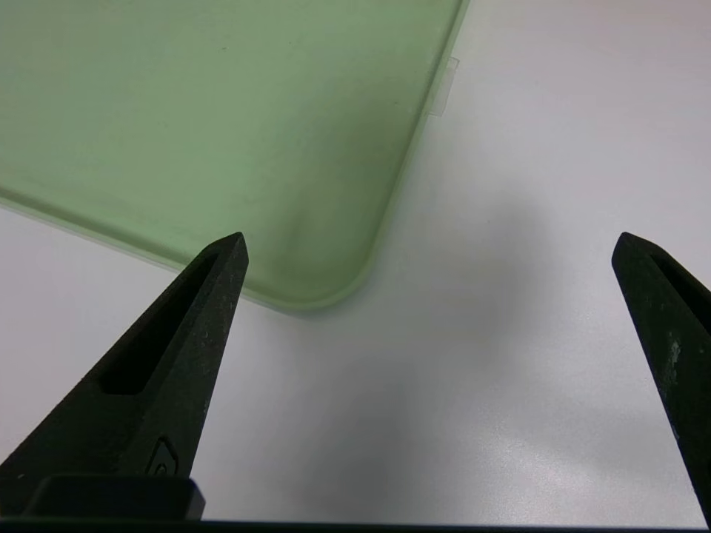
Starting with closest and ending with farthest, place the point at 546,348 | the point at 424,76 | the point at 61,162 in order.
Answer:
the point at 546,348, the point at 424,76, the point at 61,162

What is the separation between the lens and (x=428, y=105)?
8.94 inches

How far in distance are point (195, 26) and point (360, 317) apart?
175 mm

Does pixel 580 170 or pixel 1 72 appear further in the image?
pixel 1 72

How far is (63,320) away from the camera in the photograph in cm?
24.4

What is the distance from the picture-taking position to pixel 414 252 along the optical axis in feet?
0.720

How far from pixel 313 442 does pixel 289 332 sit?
0.050 m

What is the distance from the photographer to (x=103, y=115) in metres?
0.257

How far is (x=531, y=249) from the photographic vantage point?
211 millimetres

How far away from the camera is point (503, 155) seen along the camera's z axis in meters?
0.219

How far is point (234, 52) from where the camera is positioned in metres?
0.249

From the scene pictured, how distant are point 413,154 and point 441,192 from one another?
0.073ft

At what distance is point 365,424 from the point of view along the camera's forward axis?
0.694 ft

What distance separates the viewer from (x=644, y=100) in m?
0.212

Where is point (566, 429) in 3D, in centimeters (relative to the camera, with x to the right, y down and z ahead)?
(8.9, 6.9, 19.7)

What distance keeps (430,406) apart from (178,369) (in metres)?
0.149

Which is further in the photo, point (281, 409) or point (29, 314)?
point (29, 314)

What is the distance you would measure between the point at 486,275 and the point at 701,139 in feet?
0.377

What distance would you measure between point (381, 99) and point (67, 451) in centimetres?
20.5

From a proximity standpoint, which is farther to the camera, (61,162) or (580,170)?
(61,162)

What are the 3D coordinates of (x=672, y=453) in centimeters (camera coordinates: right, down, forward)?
(13.1, 7.7, 18.8)

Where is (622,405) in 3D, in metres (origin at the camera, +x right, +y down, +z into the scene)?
(0.113, 0.059, 0.194)

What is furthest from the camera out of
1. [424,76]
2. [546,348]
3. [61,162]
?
[61,162]
